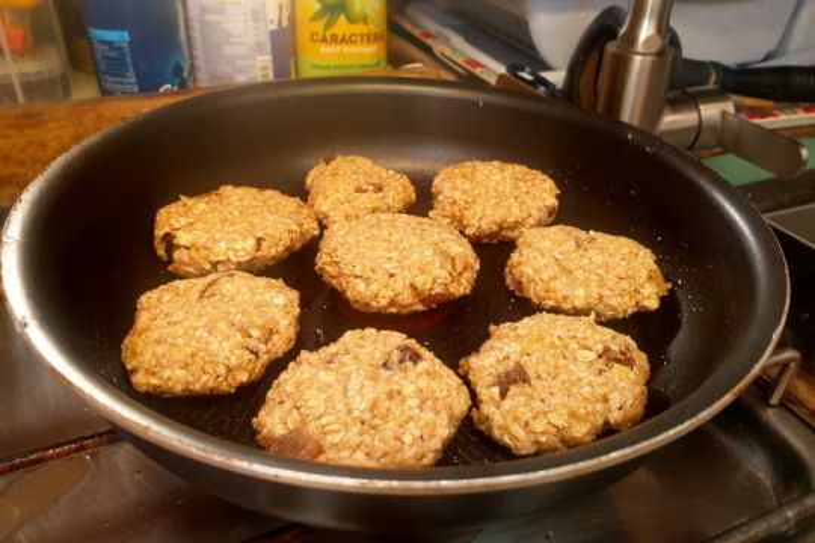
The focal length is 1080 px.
depth at the oatmeal cookie at column 364, row 403: 36.5 cm
the oatmeal cookie at column 364, row 403 len: 7.2 cm
